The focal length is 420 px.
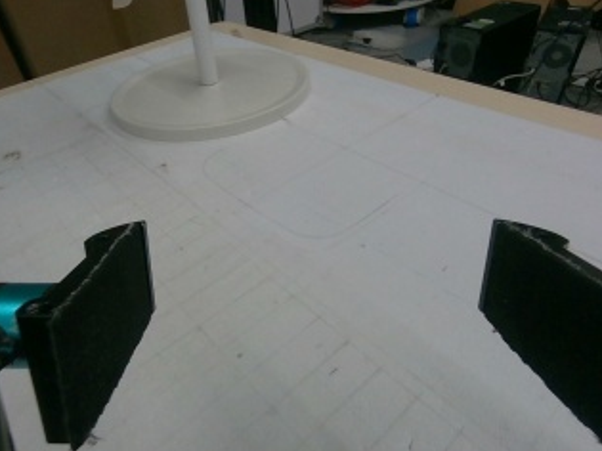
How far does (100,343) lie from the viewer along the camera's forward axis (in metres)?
0.071

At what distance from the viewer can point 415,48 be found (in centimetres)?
217.0

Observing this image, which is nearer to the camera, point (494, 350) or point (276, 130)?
point (494, 350)

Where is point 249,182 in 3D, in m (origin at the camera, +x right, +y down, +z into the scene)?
(-0.039, -0.032, 0.307)

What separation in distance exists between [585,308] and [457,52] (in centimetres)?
160.2

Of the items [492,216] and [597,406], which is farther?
[492,216]

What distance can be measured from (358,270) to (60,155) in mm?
291

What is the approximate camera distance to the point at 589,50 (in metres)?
2.106

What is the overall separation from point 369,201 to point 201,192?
0.396 ft

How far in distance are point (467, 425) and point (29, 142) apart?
0.422 metres

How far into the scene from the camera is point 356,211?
0.273 meters

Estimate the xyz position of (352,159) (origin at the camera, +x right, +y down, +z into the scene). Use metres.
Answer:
(0.039, -0.051, 0.323)

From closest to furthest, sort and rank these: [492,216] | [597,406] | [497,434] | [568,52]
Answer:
[597,406]
[497,434]
[492,216]
[568,52]

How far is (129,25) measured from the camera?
162.3cm

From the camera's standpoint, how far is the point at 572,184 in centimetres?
28.1

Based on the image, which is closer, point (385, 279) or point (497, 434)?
point (497, 434)

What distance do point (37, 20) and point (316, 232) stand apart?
5.420 ft

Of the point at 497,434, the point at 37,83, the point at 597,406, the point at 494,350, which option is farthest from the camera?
the point at 37,83

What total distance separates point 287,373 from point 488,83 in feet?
5.362

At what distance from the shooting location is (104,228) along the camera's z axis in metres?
0.275

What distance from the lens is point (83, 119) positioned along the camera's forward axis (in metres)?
0.413

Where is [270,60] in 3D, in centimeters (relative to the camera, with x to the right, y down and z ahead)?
(-3.5, -18.6, 46.7)

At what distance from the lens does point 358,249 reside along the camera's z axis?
246 millimetres
